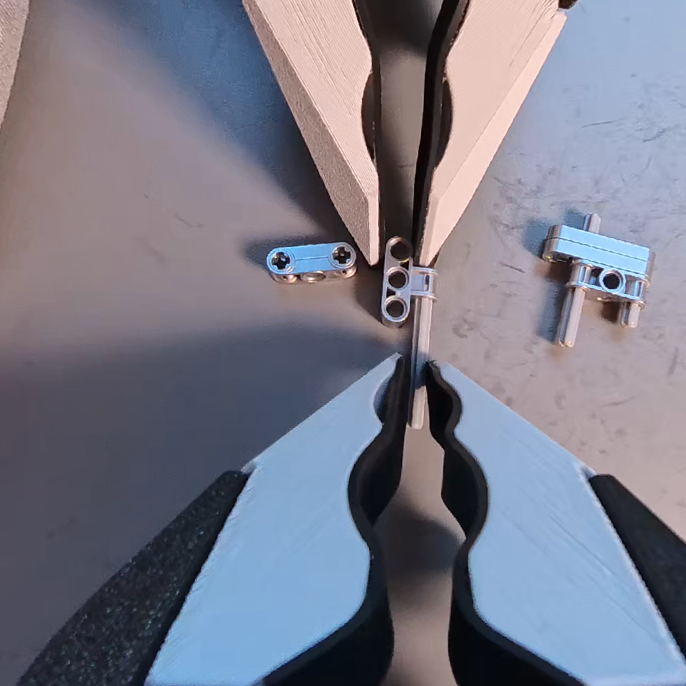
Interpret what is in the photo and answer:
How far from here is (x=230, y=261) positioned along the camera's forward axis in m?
0.167

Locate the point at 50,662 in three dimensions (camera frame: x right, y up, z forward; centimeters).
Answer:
(-3.4, -3.8, 6.7)

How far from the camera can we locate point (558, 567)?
0.071 m

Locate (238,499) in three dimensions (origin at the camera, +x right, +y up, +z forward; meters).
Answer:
(-0.016, -0.026, 0.091)

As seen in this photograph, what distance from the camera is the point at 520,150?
0.555 ft

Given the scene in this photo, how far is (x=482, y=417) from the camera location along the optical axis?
0.352ft

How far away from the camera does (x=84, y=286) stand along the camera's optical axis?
16.7 centimetres

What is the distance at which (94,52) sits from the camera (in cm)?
18.5

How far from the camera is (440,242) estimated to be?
0.497 ft

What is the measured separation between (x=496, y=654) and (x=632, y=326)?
11.5 cm

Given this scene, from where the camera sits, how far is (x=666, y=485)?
14.1 cm

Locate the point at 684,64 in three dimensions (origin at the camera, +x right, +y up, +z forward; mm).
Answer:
(106, 84, 173)

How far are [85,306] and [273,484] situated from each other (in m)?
0.097

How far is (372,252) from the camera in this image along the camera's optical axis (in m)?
0.153
